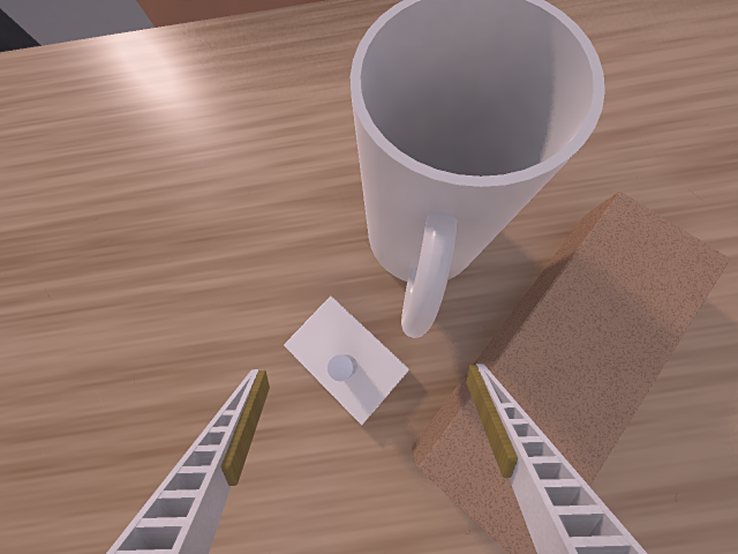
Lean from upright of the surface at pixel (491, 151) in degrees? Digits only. 0
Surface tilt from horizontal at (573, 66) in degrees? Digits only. 90
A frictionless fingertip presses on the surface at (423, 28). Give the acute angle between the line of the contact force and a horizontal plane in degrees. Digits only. 0
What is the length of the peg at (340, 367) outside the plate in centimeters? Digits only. 2.6
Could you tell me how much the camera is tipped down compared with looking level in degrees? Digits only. 76
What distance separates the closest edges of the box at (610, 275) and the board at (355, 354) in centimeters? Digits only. 2.7
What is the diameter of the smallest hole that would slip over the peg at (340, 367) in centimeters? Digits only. 1.2
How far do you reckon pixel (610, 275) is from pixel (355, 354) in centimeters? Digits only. 13.6
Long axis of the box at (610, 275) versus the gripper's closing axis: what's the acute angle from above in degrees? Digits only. 48
